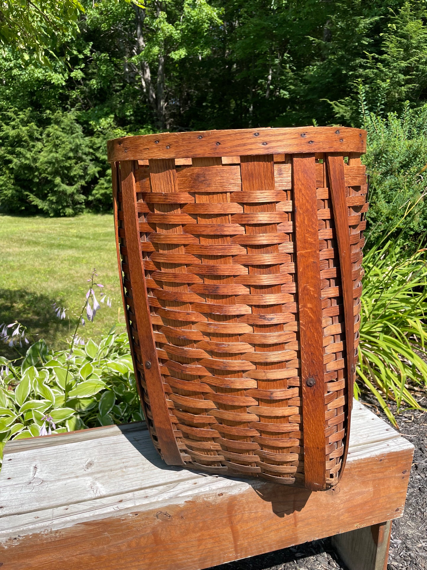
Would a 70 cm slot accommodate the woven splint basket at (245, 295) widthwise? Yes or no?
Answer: yes
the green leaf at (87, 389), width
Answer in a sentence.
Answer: It measures about 7.6 cm.
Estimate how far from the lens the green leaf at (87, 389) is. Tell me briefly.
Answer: About 152.7 cm from the camera.
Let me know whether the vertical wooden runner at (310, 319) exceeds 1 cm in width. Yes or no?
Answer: yes
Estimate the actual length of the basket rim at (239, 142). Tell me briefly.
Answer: Roughly 32.2 cm at its longest.
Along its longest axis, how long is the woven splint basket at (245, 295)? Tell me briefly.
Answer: around 46.1 cm
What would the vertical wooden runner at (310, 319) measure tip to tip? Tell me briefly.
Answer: 43.6 cm, roughly.
